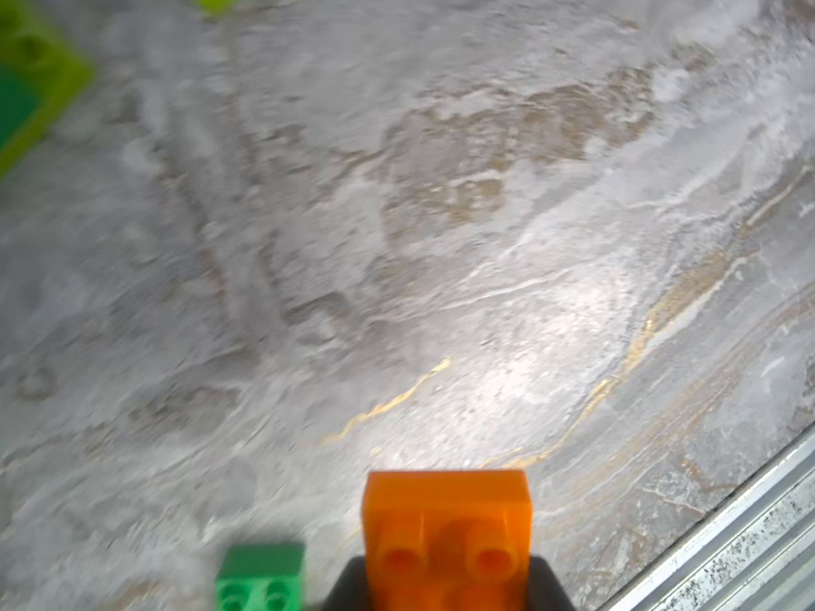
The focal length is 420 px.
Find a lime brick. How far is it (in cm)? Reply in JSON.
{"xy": [260, 569], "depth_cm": 17.5}
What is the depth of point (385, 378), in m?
0.177
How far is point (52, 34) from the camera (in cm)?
13.4
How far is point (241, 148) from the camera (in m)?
0.151
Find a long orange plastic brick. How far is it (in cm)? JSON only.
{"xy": [445, 522], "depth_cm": 8.0}
